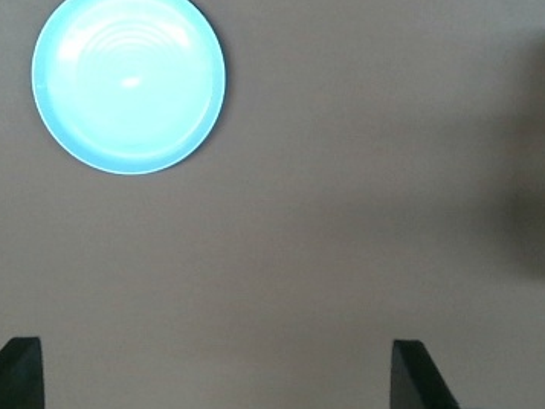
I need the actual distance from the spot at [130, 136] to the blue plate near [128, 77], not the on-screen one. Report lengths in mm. The Euclidean distance from the spot at [130, 136] to the blue plate near [128, 77] measures 59 millimetres.
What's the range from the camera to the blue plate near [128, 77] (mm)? The blue plate near [128, 77] has a depth from the camera of 565 millimetres.
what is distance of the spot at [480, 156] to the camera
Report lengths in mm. Seen from the camera, the spot at [480, 156] lies at a depth of 591 millimetres.
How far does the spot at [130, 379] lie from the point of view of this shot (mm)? Measured from the camera, the spot at [130, 379] is 640 millimetres away.
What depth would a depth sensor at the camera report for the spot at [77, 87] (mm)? Along the camera's viewing axis, the spot at [77, 87] is 567 millimetres out.
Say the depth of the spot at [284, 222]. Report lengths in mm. Measured from the camera, the spot at [284, 222] is 604 millimetres away.
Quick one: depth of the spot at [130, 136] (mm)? In camera coordinates, the spot at [130, 136] has a depth of 578 millimetres.
